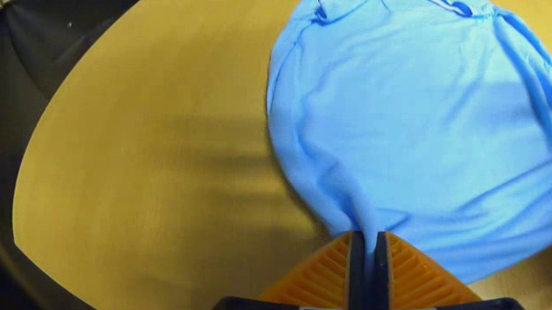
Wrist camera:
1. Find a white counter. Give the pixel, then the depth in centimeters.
No white counter in view, so I can't say.
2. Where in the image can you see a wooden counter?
(x=145, y=140)
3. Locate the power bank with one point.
No power bank in view, so I can't say.
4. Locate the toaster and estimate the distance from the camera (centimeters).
I'd need a view that shows the toaster, and this one doesn't.
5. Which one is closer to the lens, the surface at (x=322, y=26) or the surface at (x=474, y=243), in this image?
the surface at (x=474, y=243)
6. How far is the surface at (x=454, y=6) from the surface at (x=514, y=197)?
approx. 30.0 cm
